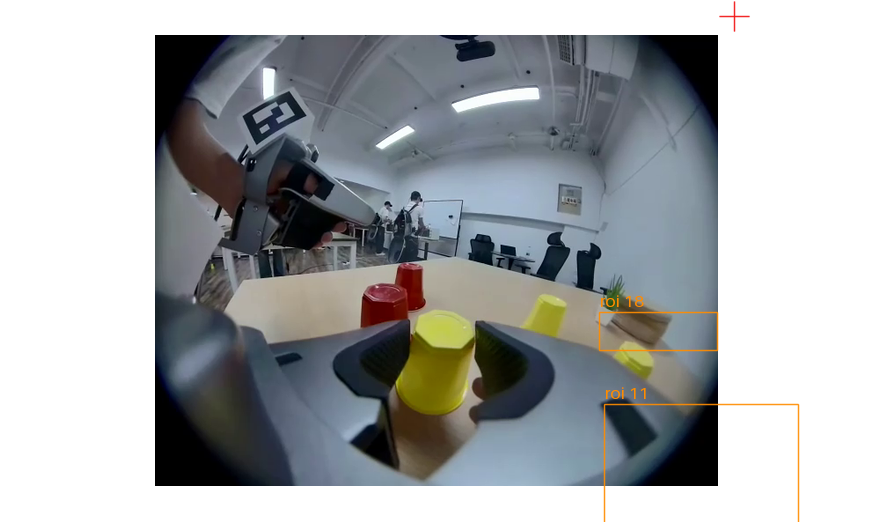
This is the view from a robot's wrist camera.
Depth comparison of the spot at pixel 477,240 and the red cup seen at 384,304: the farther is the spot at pixel 477,240.
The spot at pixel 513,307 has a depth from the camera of thirty centimetres.
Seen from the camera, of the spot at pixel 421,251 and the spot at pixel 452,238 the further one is the spot at pixel 421,251.
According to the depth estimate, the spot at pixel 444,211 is three hundred five centimetres from the camera.
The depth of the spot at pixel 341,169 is two hundred ninety-three centimetres.
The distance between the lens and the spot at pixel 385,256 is three hundred seventy-four centimetres.
